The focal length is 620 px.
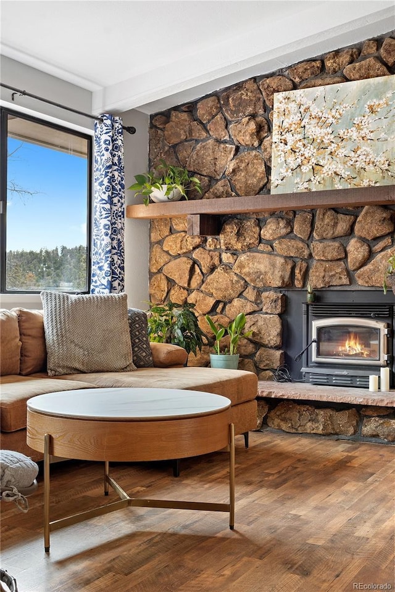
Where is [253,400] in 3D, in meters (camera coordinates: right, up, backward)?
(0.36, -0.66, -3.93)

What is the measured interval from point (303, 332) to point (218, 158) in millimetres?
1590

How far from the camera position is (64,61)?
4457 mm

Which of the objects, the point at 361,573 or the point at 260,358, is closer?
the point at 361,573

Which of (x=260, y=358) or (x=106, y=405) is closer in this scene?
(x=106, y=405)

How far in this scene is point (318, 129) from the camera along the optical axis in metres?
4.52

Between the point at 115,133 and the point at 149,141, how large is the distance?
0.60 meters

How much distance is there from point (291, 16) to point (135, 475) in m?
3.14

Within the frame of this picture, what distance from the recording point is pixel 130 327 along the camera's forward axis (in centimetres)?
413

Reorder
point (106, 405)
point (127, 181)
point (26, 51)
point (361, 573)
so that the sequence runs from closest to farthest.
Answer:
point (361, 573), point (106, 405), point (26, 51), point (127, 181)

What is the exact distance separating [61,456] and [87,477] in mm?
992

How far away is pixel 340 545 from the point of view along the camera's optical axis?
2287 mm

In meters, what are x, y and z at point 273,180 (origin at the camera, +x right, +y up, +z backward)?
(0.57, 0.87, -4.68)

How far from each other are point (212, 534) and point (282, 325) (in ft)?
8.54

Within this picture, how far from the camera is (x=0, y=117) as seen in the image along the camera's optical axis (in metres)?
4.29

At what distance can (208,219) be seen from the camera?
4957mm

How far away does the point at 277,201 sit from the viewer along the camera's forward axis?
4.50m

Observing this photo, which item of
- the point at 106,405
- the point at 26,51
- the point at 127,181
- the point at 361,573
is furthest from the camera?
the point at 127,181

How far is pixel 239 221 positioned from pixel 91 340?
1.79 m

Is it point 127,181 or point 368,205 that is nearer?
point 368,205

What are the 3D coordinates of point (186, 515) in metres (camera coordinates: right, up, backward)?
(-0.05, -0.93, -2.62)

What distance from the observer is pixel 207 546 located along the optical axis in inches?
89.4

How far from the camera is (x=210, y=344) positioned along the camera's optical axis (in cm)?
509
